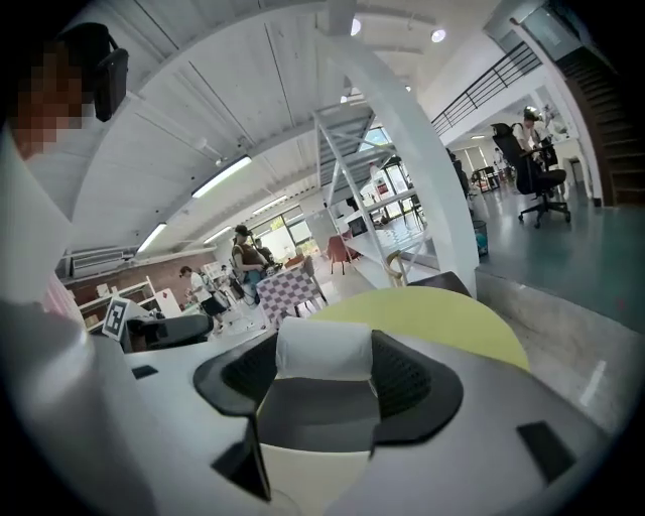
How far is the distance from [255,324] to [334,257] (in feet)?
7.005

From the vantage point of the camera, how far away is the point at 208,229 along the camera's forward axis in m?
4.315

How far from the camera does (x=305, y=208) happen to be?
5190 mm

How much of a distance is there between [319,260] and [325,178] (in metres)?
3.405

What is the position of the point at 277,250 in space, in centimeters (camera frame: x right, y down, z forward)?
(-161.6, -23.9, 531.8)

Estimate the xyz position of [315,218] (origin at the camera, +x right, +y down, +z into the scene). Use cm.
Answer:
(-24.9, -140.8, 539.5)

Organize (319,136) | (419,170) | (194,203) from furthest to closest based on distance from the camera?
(194,203)
(319,136)
(419,170)

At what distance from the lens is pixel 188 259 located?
4465 millimetres

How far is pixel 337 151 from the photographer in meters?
0.999

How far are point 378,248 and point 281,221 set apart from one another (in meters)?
4.629

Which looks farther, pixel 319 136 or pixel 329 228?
pixel 329 228

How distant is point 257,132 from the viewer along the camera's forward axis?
1.949m

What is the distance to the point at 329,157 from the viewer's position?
178.9cm

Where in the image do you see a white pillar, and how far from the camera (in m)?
[423,181], 0.868 m

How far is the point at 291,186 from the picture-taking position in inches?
175.78

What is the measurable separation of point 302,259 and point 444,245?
1695mm

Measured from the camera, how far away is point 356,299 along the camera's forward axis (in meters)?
0.527

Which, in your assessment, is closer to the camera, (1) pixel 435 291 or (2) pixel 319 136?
(1) pixel 435 291
